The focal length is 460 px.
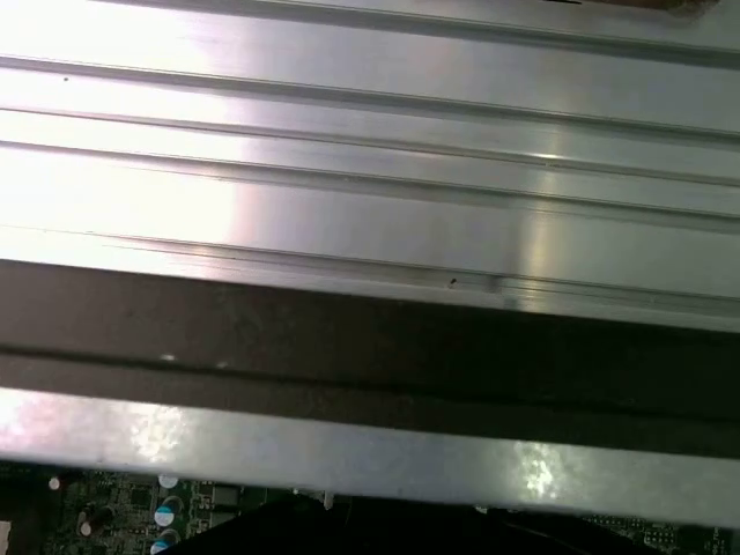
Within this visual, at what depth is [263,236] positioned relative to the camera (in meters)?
0.219

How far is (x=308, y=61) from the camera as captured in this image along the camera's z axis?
0.690 ft

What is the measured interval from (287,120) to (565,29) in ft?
0.458

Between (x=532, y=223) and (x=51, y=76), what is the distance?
233 mm

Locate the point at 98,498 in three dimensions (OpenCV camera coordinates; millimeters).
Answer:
(-113, 90, 189)

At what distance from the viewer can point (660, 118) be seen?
0.216 metres

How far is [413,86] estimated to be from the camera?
0.698 feet

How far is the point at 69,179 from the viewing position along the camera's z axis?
0.211 m

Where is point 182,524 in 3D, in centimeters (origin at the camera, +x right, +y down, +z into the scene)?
(-7.7, 10.0, 18.9)

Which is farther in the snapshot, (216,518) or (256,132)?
(256,132)

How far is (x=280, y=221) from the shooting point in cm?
22.0

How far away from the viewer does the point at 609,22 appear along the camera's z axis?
0.710 feet

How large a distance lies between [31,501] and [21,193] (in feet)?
0.440

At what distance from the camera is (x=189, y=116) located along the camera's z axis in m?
0.212

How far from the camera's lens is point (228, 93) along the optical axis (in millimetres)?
212

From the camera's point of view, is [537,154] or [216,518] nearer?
[216,518]

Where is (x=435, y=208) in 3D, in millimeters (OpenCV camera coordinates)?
(32, -36, 218)

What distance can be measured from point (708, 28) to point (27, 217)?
0.334 meters

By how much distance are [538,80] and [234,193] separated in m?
0.154
